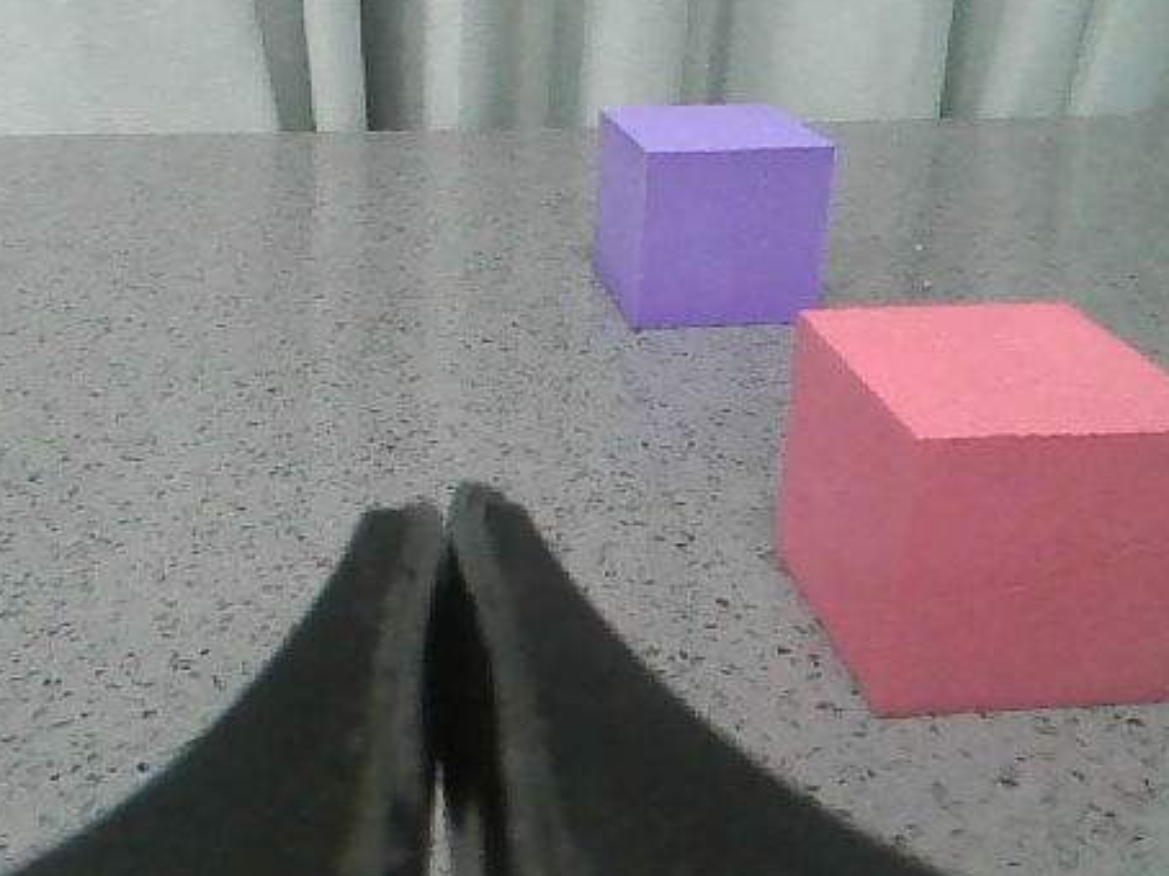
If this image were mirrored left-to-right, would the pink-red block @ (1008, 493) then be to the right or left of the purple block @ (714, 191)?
left
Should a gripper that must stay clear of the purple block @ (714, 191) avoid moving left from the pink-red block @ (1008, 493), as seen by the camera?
yes
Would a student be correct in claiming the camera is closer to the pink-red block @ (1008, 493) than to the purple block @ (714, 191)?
yes
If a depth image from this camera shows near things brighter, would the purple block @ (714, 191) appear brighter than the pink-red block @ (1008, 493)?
no
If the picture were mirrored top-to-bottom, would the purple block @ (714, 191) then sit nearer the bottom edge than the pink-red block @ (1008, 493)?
yes
